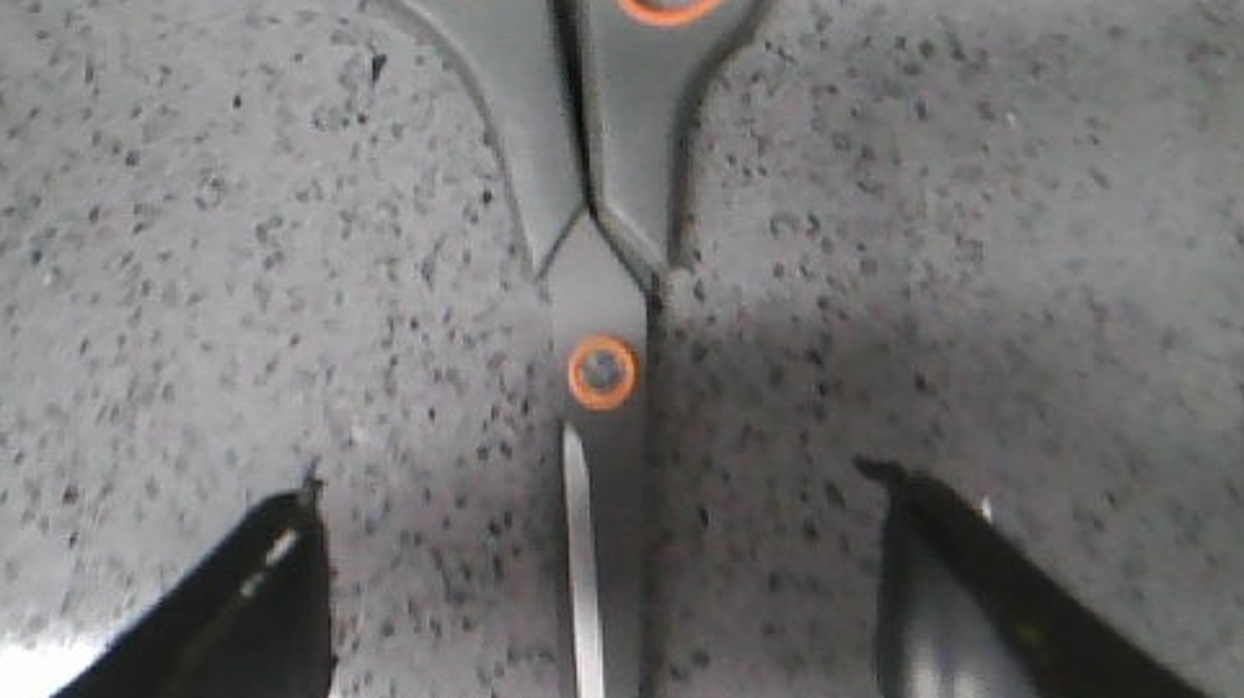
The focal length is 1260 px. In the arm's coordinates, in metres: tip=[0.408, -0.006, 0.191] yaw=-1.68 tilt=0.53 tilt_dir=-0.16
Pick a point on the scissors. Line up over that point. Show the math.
Scissors: pixel (588, 117)
Going straight down, the gripper lands at: (597, 530)
Offset right in the picture ≈ 0.001 m
Offset up in the picture ≈ 0.064 m
Picture right, in the arm's axes = (cos(yaw), sin(yaw)) = (cos(-1.68), sin(-1.68)) = (-0.109, -0.994)
Picture up, in the arm's axes = (-sin(yaw), cos(yaw)) = (0.994, -0.109)
Move = offset right × picture right + offset up × picture up = 0.001 × (-0.109, -0.994) + 0.064 × (0.994, -0.109) = (0.064, -0.008) m
Target = tip + move = (0.408, -0.006) + (0.064, -0.008) = (0.472, -0.014) m
Distance to move = √(0.064² + (-0.008)²) = 0.064 m
Already lined up (within 0.02 m)? 0.064 ≥ 0.02, so no
